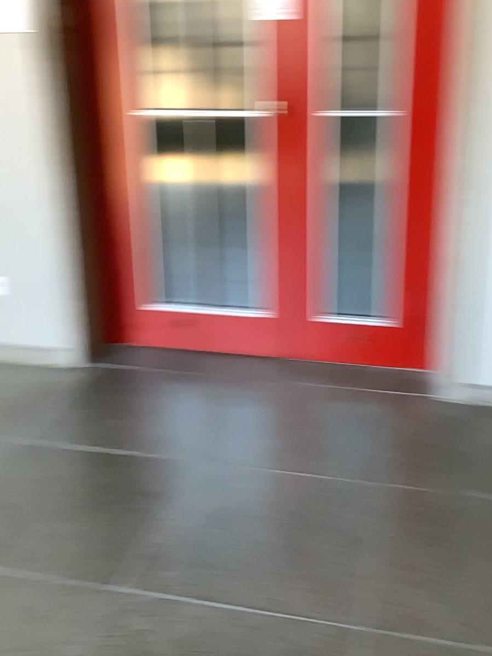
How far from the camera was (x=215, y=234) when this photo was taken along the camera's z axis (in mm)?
3756

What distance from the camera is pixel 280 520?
2705mm

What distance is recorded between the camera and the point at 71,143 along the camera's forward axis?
11.9ft

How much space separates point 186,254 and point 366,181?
871 mm

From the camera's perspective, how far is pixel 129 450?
10.2 feet

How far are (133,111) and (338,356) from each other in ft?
4.42

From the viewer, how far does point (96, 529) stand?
2.68 meters

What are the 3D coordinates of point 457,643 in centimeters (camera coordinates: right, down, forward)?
(52, 77, 220)

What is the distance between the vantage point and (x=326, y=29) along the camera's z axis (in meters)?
3.28

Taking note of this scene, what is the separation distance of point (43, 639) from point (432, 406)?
1755mm

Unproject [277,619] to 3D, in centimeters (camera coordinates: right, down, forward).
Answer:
(8, 75, 230)

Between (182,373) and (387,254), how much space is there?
994 mm

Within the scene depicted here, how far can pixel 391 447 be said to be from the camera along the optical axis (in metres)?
3.10

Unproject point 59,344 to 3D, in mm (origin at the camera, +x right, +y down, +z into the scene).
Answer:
(-840, 75, 3918)

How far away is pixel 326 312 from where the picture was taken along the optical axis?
3745 millimetres

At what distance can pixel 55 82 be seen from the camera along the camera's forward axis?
3.58 meters

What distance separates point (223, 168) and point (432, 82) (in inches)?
37.0
